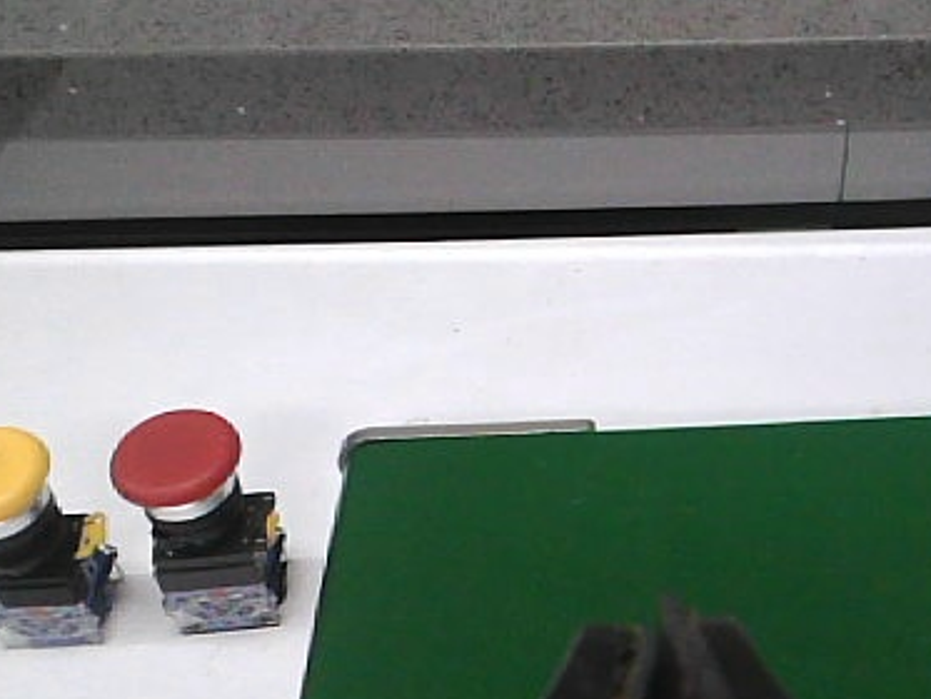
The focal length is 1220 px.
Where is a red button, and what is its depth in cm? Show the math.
Location: (178, 458)
Opposite edges: (113, 458), (238, 458)
Size in pixels = 238 - 113 = 125 px
True size ≈ 3.7 cm
Depth = focal length · true size / size in pixels = 1220 · 3.7 / 125 = 36.1 cm
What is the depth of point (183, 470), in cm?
37.0
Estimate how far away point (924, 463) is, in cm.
37.0
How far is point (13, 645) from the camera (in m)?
0.413
